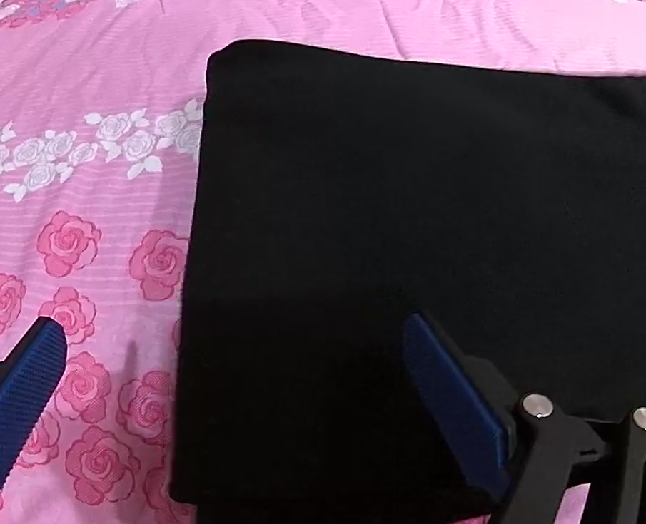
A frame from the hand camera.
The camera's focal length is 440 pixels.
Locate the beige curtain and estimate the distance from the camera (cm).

Can't see any beige curtain.

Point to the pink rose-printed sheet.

(6, 127)

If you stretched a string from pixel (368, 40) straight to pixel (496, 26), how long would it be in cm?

12.7

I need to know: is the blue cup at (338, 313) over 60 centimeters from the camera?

Blue cup not visible.

